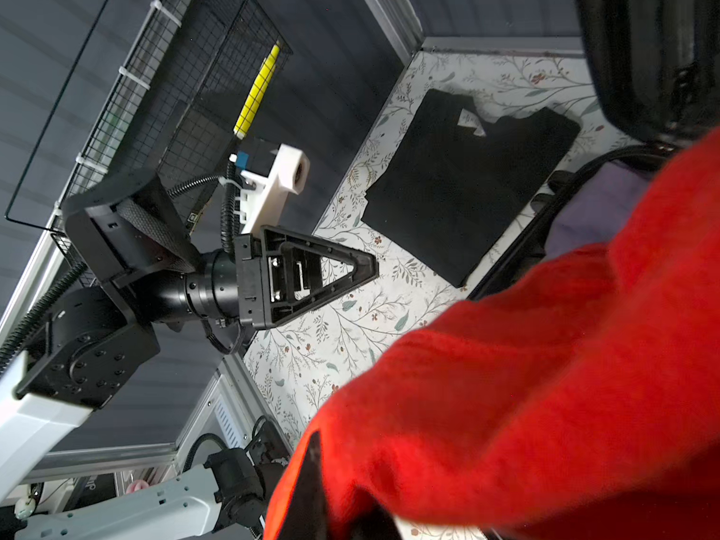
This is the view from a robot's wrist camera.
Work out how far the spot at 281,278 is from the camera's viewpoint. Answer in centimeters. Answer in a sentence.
The z-distance from the camera to the spot at 281,278 is 22.1 centimeters.
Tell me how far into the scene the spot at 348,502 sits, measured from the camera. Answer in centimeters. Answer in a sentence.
The spot at 348,502 has a depth from the camera of 7.0 centimeters.
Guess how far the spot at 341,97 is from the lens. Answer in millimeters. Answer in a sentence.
In camera coordinates, the spot at 341,97 has a depth of 636 millimeters.
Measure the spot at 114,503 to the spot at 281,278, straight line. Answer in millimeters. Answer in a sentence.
The segment joining the spot at 114,503 and the spot at 281,278 has a length of 355 millimeters.
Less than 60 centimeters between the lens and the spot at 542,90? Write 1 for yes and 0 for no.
1
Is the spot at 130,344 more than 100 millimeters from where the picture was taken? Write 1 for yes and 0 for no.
1
